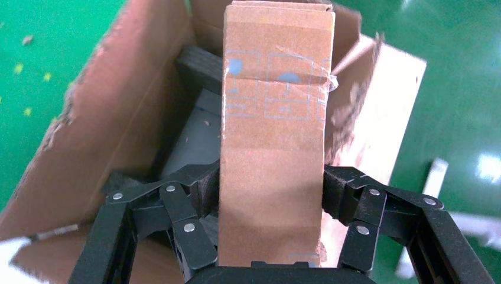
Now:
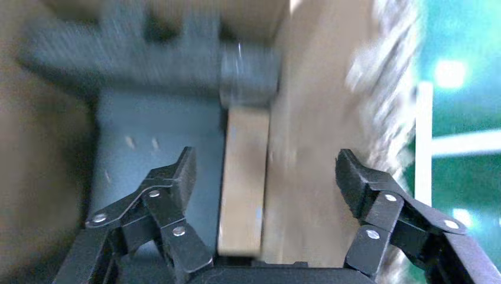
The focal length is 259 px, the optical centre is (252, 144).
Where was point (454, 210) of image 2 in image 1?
hidden
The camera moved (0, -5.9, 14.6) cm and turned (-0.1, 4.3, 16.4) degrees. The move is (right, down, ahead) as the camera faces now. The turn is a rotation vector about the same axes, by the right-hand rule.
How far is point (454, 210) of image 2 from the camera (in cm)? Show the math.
In image 1: hidden, so can't triangulate
Depth ≈ 32.6 cm
